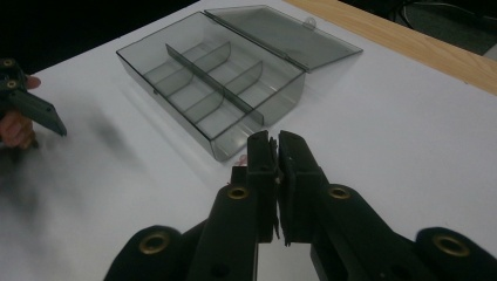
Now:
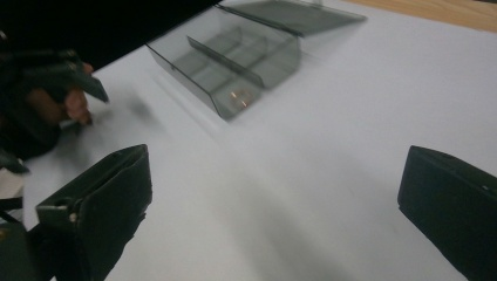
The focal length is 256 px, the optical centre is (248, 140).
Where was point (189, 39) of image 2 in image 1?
[169, 48]
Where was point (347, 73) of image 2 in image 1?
[349, 114]
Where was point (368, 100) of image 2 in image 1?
[374, 150]
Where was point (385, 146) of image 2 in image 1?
[396, 209]
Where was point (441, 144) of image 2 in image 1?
[449, 210]
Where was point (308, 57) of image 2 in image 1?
[308, 90]
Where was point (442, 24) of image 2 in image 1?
[433, 70]
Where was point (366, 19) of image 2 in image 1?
[362, 52]
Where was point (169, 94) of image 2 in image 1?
[144, 116]
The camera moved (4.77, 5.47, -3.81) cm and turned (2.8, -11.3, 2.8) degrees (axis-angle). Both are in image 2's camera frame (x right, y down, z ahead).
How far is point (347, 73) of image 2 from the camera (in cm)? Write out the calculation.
Match in image 1: (349, 114)
Lens distortion: small
Without the rotation = (349, 114) rotated by (-2.8, 11.3, -2.8) degrees = (411, 118)
Shift in x = 411 - 347 = 64 px
Pixels from centre = 411 - 248 = 163 px
Depth = (focal length * move right - pixels from centre * move ahead) / shift = (256 * 4.77 - 163 * (-3.81)) / 64 = (1221.12 - (-621.03)) / 64 = 1842.15 / 64 = 28.8 cm
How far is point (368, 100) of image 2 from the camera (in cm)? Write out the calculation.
Match in image 1: (374, 150)
Lens distortion: small
Without the rotation = (374, 150) rotated by (-2.8, 11.3, -2.8) degrees = (446, 156)
Shift in x = 446 - 368 = 78 px
Pixels from centre = 446 - 248 = 198 px
Depth = (focal length * move right - pixels from centre * move ahead) / shift = (256 * 4.77 - 198 * (-3.81)) / 78 = (1221.12 - (-754.38)) / 78 = 1975.5 / 78 = 25.3 cm
